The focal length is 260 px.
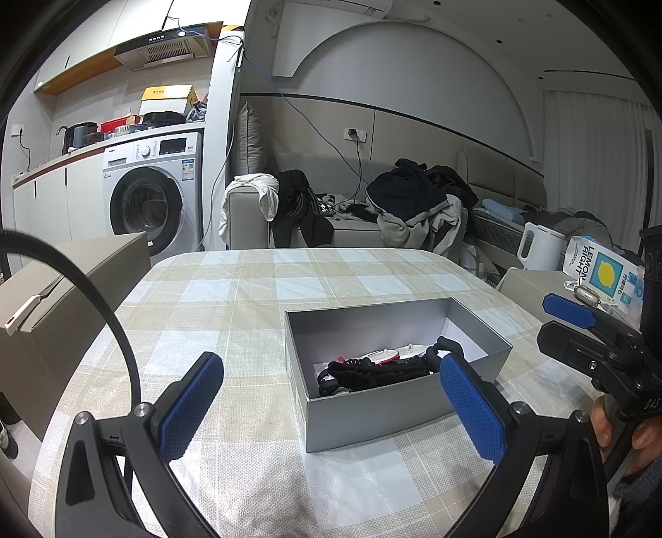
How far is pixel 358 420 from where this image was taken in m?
0.150

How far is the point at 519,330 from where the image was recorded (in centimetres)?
32.0

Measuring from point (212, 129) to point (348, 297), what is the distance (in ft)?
3.936

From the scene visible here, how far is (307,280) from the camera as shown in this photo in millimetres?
427

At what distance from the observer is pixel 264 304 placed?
345mm

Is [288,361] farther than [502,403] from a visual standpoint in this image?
Yes

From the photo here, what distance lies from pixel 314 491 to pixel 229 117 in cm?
142.7

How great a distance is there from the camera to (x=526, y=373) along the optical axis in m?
0.230

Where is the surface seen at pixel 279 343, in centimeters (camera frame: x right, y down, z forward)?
(-5.7, 6.7, 27.3)

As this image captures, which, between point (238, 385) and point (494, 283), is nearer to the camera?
point (238, 385)

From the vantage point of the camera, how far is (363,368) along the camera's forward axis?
0.539ft

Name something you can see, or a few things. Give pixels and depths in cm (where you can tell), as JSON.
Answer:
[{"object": "lemon-print carton", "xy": [600, 271]}, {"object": "white kettle", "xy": [540, 246], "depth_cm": 72.9}, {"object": "checked worktop", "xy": [232, 290], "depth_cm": 37.3}]

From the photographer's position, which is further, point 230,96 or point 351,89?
point 351,89

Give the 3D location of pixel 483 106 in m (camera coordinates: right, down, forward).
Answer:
(1.579, -1.827, 1.805)

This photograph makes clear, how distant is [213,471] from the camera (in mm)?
127

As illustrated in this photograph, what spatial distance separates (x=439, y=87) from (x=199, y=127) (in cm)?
203.9

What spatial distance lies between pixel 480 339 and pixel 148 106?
67.15 inches

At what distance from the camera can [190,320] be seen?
0.953 ft
